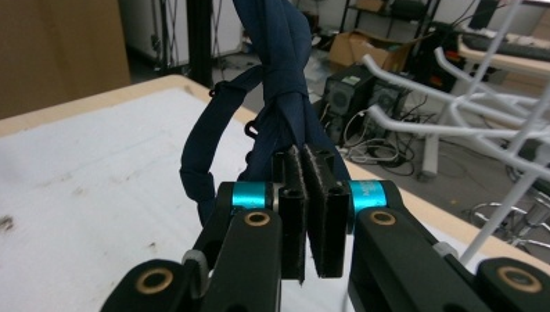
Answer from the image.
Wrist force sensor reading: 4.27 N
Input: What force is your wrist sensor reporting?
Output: 4.27 N
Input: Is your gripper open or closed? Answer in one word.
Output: Closed
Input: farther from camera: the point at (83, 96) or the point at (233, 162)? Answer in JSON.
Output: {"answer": "point at (83, 96)"}
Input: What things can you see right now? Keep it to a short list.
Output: Gripper, dark blue fabric, table, white rack, cardboard box, cables
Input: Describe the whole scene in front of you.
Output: My black gripper with teal accents is in front of a dark blue piece of fabric with straps, above a table with a white surface. A white rack with prongs stands on the right. Behind the table is a cluttered room with cables, a cardboard box and dark equipment on a grey floor.
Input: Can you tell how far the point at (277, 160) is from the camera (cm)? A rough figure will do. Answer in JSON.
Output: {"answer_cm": 11}
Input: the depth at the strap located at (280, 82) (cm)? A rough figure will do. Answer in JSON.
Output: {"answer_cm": 12}
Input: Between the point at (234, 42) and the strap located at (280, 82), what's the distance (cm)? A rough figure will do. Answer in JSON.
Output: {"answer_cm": 273}
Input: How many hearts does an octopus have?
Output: An octopus has three hearts.
